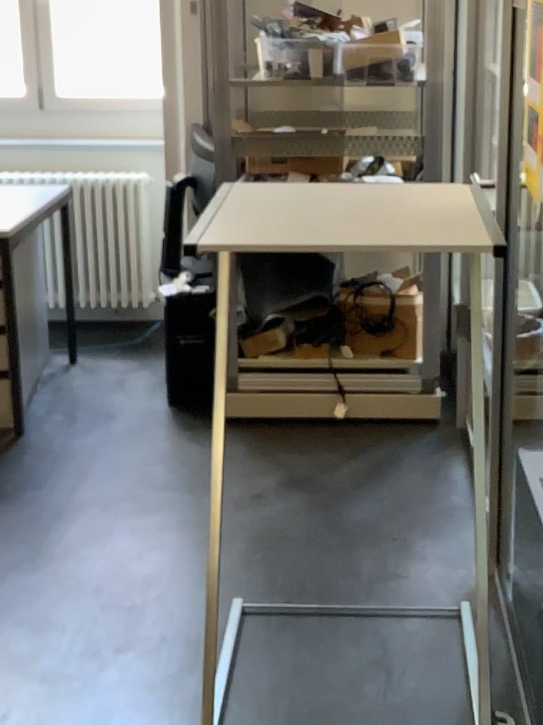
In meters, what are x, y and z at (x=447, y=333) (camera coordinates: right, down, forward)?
(0.62, -0.10, 4.16)

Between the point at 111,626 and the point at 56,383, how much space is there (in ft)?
5.92

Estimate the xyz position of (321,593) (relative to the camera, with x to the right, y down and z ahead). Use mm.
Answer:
(130, 590, 3142)

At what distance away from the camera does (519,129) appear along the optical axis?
2.58 meters

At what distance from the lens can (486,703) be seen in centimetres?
263

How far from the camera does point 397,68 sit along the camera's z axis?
385 cm

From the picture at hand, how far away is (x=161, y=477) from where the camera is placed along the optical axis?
12.6 ft

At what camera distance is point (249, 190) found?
2.48 metres

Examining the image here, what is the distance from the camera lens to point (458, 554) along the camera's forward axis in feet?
10.8

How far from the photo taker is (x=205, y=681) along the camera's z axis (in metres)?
2.78

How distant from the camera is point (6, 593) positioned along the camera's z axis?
3.17 m

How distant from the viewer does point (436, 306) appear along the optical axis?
4146 mm

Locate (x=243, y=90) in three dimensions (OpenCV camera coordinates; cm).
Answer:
(-10, -95, 410)

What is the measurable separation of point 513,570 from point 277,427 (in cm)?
131
